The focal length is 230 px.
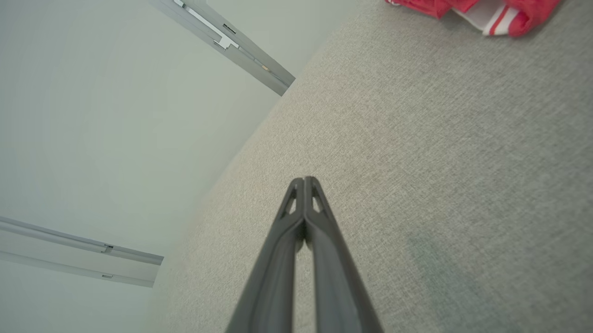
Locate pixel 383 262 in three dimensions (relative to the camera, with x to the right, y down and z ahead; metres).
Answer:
(0.057, 0.063, 0.146)

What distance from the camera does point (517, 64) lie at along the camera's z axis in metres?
0.131

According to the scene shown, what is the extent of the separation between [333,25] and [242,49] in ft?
0.867

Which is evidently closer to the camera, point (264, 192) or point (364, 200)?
point (364, 200)

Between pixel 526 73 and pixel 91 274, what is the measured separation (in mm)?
1282

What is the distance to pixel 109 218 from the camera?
88.9 cm

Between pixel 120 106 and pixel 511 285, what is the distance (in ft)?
2.838

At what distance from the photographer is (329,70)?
30.3 centimetres

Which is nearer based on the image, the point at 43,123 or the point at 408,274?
the point at 408,274

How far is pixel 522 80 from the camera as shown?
12.6 cm

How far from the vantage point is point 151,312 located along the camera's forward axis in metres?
0.482

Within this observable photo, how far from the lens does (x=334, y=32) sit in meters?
0.369

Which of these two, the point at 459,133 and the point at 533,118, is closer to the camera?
the point at 533,118

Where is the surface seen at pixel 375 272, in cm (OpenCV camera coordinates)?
(5.2, 7.0, 14.8)

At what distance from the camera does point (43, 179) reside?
746 mm

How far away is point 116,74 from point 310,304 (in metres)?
0.758

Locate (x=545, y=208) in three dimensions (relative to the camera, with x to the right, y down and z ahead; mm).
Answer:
(116, 20, 101)

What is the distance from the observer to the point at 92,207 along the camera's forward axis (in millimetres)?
843

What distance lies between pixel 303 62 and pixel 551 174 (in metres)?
0.668

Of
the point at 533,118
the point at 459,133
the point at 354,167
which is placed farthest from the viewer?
the point at 354,167

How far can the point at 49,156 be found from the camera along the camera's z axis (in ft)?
2.319

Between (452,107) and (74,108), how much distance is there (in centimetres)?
90.3

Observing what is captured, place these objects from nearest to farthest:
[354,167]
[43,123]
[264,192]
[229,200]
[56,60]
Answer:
[354,167] → [264,192] → [229,200] → [56,60] → [43,123]
